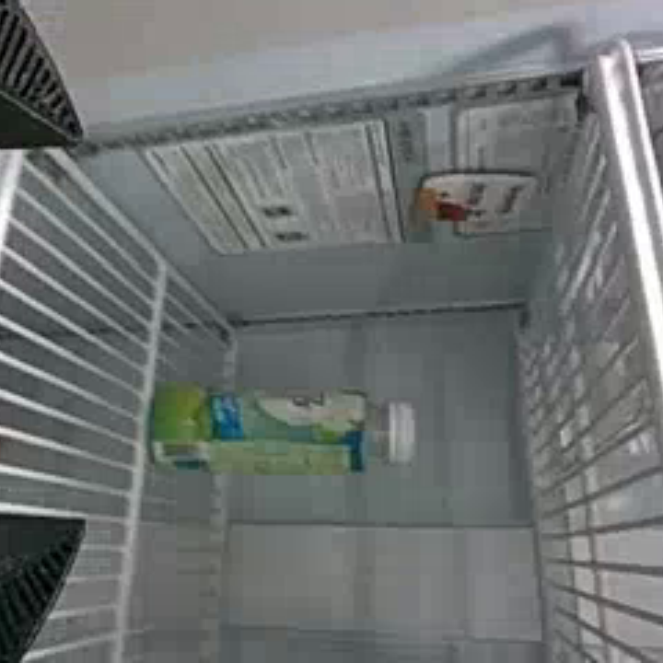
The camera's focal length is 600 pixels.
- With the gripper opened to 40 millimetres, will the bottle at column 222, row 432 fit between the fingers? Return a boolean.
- false
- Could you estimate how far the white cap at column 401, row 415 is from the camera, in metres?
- 0.395 metres
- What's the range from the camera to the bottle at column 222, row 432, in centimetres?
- 39.5 centimetres
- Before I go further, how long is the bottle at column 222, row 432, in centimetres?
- 17.2 centimetres
